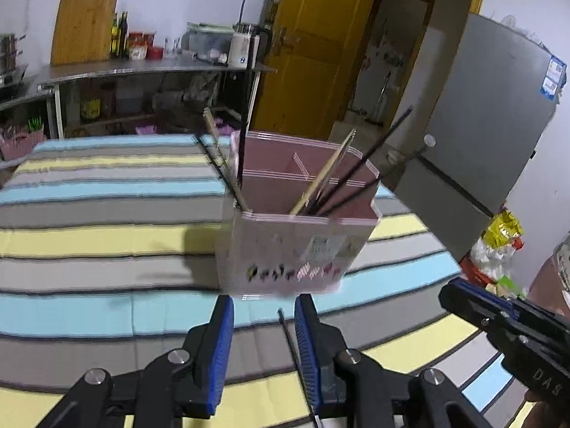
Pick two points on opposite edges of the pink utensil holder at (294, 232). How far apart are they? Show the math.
Physical size ≈ 17.1 cm
Edge pixels: (287, 295), (311, 139)
Size in the image = √((311 − 287)² + (295 − 139)²) = 158 px
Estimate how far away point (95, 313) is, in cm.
22.9
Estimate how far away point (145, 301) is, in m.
0.256
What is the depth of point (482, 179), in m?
0.894
